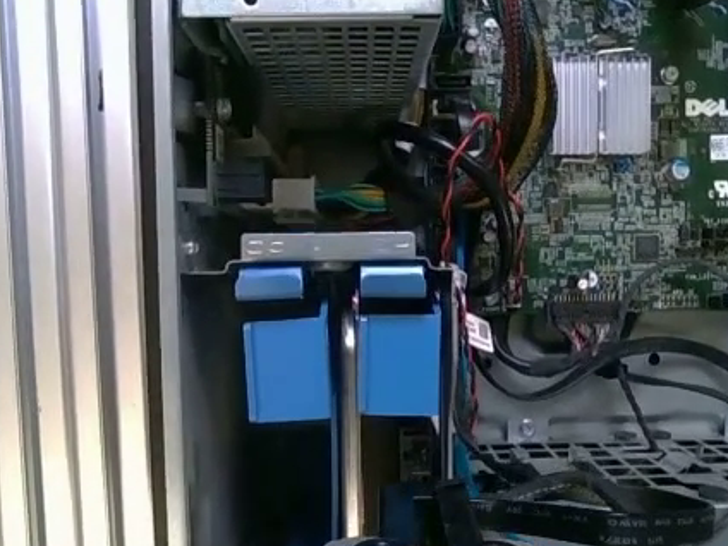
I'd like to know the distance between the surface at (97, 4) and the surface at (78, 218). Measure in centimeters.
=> approximately 10.2 centimeters
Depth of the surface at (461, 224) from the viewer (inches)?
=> approximately 10.5 inches
